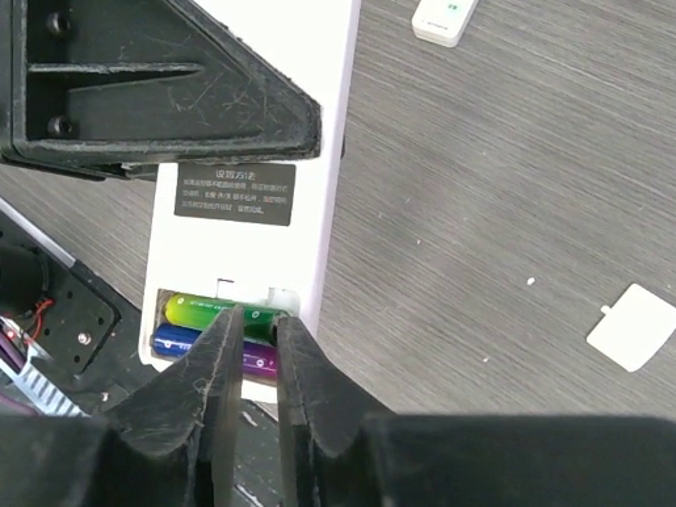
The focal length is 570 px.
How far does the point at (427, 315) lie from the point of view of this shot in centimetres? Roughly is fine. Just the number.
42
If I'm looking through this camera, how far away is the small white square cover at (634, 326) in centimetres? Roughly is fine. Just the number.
39
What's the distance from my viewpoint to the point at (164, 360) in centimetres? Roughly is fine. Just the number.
16
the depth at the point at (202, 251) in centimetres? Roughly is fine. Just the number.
16
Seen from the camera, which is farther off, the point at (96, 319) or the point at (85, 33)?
point at (96, 319)
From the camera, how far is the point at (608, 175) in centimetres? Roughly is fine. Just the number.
41
